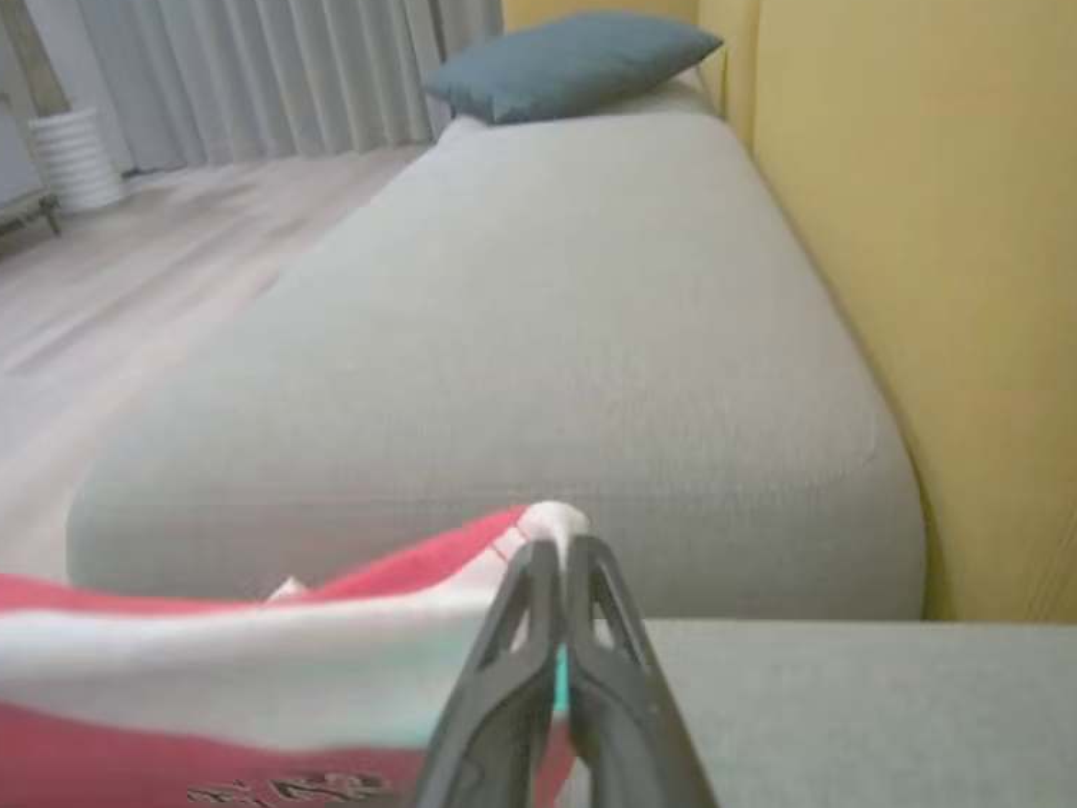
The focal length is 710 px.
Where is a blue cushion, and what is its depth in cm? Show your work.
Location: (544, 73)
Edge pixels: (445, 102), (698, 29)
Apparent size = sqrt((698 - 445)**2 + (102 - 29)**2) = 263 px
True size ~ 50.9 cm
Distance from the camera = focal length * true size / apparent size = 710 * 50.9 / 263 = 137.4 cm
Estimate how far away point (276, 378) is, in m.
0.493
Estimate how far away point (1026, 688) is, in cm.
22.4
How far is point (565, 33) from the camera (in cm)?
139.9
